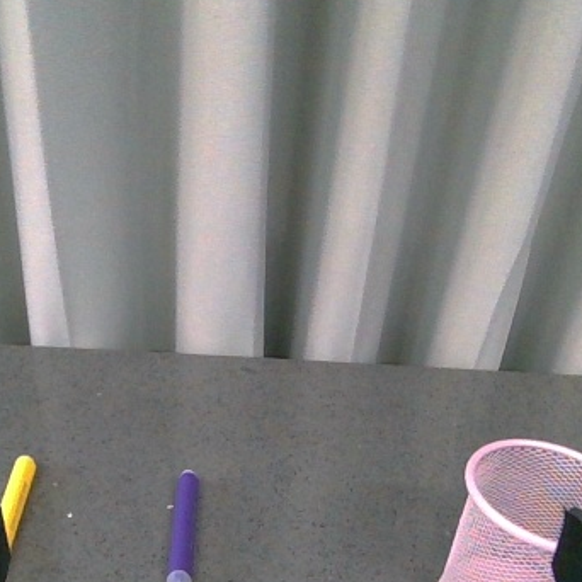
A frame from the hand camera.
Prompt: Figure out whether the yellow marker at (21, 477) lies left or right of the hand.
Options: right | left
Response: left

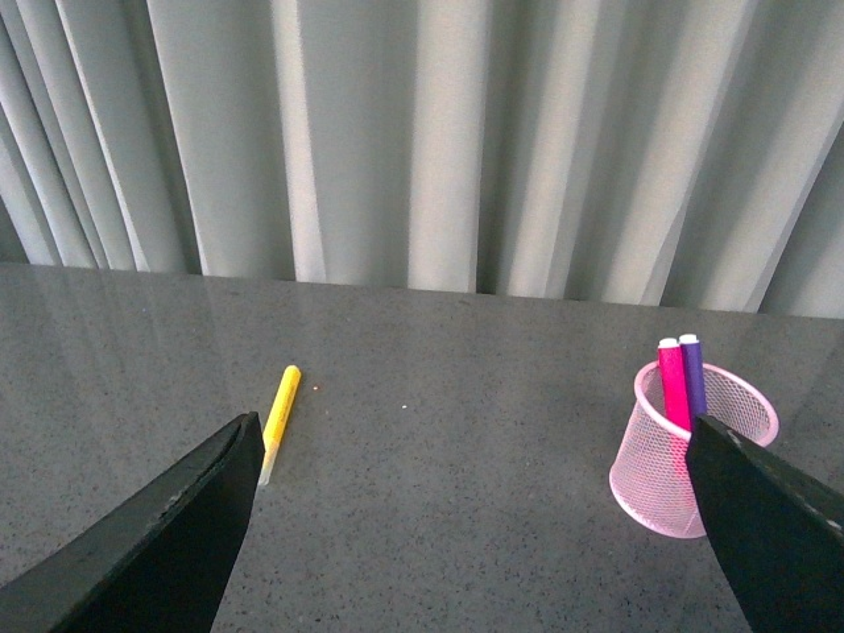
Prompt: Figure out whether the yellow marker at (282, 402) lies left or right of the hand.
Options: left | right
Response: left

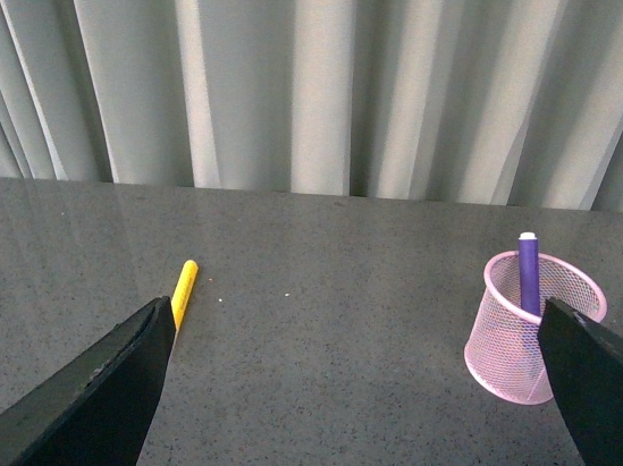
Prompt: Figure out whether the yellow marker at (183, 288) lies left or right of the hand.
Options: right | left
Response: left

